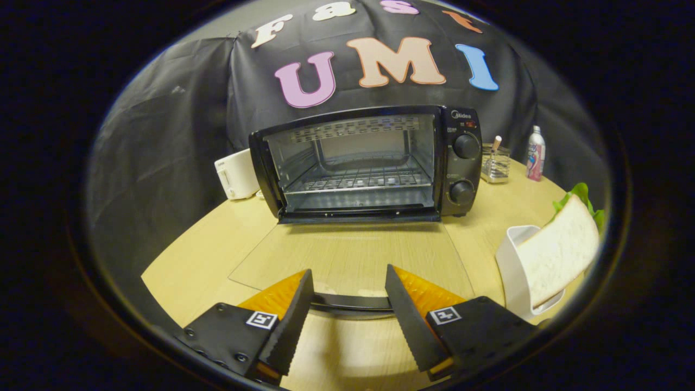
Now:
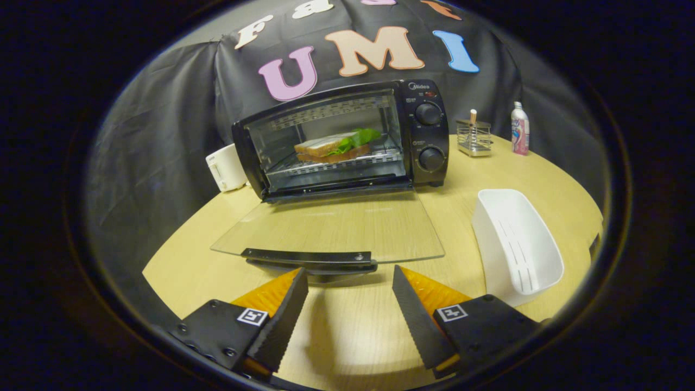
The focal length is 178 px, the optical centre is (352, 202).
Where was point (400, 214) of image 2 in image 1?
[427, 247]
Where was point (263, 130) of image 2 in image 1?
[281, 142]
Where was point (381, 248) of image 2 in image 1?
hidden
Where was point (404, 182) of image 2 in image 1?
[431, 213]
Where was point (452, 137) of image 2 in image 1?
hidden
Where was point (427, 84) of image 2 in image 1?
[469, 114]
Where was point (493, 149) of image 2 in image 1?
[510, 175]
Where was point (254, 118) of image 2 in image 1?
[275, 129]
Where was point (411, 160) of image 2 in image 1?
[441, 192]
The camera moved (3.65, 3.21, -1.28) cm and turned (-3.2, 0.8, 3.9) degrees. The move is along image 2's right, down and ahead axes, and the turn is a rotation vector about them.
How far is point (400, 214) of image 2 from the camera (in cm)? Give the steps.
In image 1: (427, 247)
Lens distortion: too large to triangulate
Estimated depth ~ 24.1 cm
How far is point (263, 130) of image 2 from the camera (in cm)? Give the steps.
In image 1: (281, 142)
Lens distortion: too large to triangulate
Estimated depth ~ 28.0 cm
